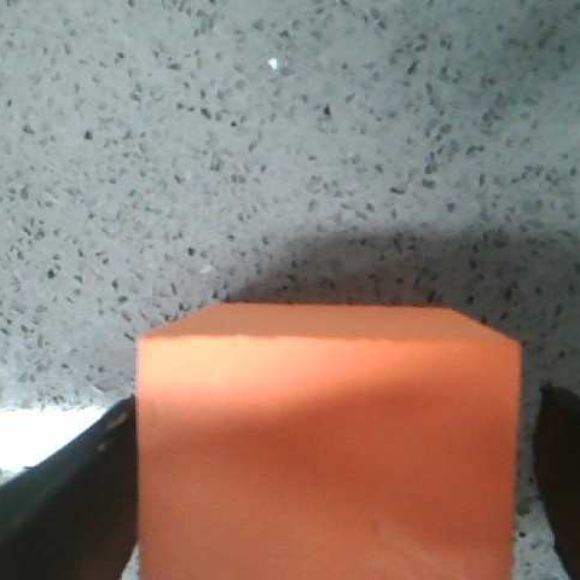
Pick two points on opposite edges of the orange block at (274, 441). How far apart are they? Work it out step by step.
True size ≈ 5.8 cm
Opposite edges: (139, 441), (516, 441)
Apparent size = 516 − 139 = 377 px
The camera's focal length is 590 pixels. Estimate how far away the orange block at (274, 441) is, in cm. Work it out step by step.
Distance = focal length × true size / apparent size = 590 × 5.8 / 377 = 9.1 cm
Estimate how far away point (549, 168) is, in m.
0.154
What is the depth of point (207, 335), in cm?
9.4
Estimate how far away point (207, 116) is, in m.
0.152
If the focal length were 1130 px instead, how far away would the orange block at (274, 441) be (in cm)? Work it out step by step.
Distance = focal length × true size / apparent size = 1130 × 5.8 / 377 = 17.4 cm
